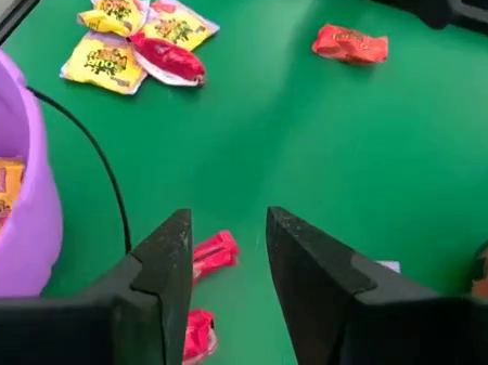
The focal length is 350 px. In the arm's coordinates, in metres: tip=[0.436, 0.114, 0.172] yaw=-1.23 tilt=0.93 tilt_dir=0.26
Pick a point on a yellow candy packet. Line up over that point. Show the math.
Yellow candy packet: at (118, 14)
Where the gripper would land: (181, 320)
Gap right in the image: about -0.076 m
Gap up in the image: about 0.285 m
Image right, in the arm's axes = (cos(yaw), sin(yaw)) = (cos(-1.23), sin(-1.23)) = (0.334, -0.942)
Image up, in the arm's axes = (-sin(yaw), cos(yaw)) = (0.942, 0.334)
Move = gap right * image right + gap up * image up = -0.076 * (0.334, -0.942) + 0.285 * (0.942, 0.334) = (0.243, 0.167) m
New position = tip + move = (0.436, 0.114) + (0.243, 0.167) = (0.679, 0.281) m
Distance to move = sqrt(0.243^2 + 0.167^2) = 0.295 m
Lined up before the move (within 0.02 m)? 0.295 >= 0.02, so no
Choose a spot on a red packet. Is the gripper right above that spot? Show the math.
Red packet: at (342, 44)
Where the gripper would land: (181, 320)
Gap right in the image: about 0.170 m
Gap up in the image: about 0.285 m
Image right, in the arm's axes = (cos(yaw), sin(yaw)) = (cos(-1.23), sin(-1.23)) = (0.334, -0.942)
Image up, in the arm's axes = (-sin(yaw), cos(yaw)) = (0.942, 0.334)
Move = gap right * image right + gap up * image up = 0.170 * (0.334, -0.942) + 0.285 * (0.942, 0.334) = (0.325, -0.065) m
New position = tip + move = (0.436, 0.114) + (0.325, -0.065) = (0.761, 0.049) m
Distance to move = sqrt(0.325^2 + (-0.065)^2) = 0.331 m
Lined up (within 0.02 m)? 0.331 >= 0.02, so no
